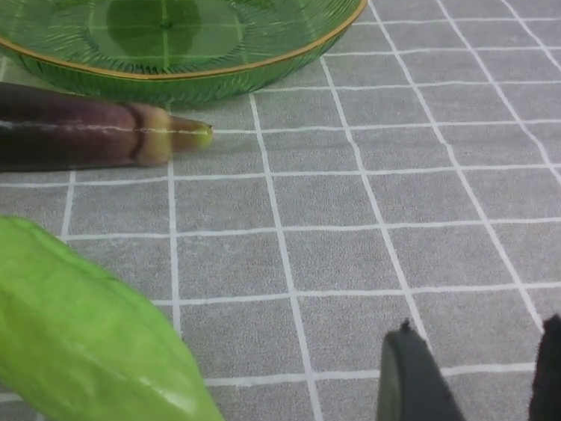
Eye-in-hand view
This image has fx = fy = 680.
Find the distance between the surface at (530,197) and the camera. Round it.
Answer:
I'd say 0.33 meters.
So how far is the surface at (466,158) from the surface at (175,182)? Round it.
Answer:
roughly 0.15 meters
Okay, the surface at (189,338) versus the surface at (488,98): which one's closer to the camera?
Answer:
The surface at (189,338), by the look of it.
